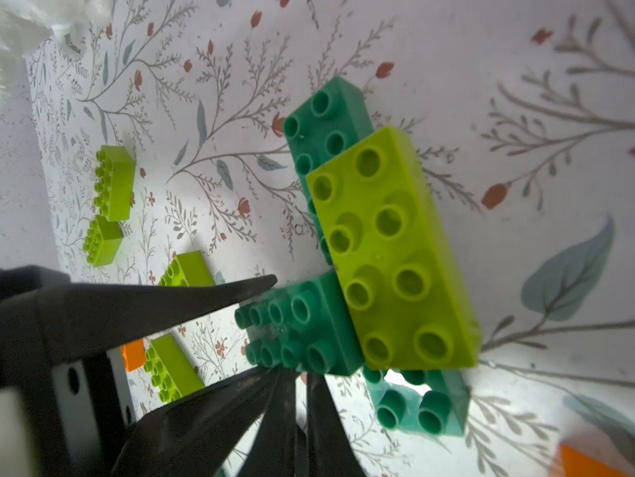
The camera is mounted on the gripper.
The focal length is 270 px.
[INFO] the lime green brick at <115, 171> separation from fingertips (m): 0.257
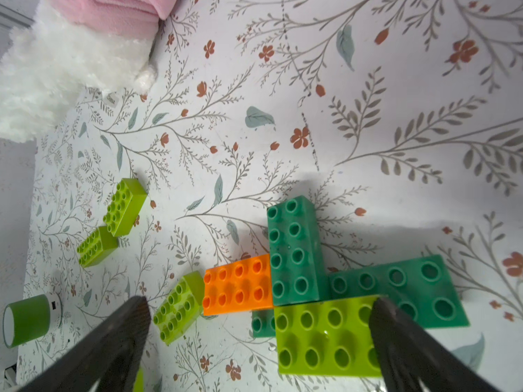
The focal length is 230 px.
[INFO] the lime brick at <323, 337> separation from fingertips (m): 0.053
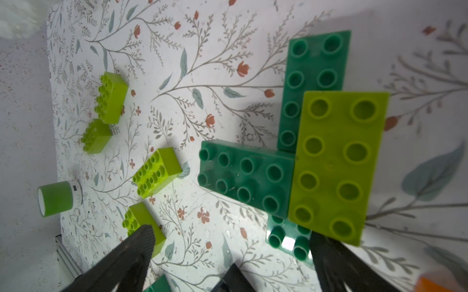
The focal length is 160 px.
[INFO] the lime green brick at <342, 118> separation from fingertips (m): 0.080
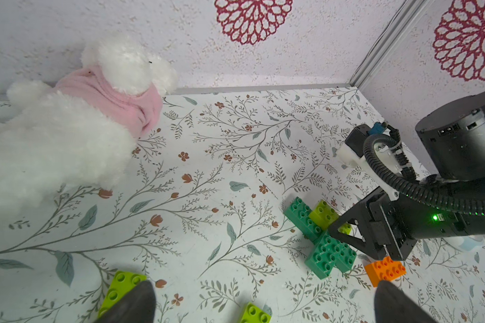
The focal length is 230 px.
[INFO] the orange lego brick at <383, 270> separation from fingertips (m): 0.356
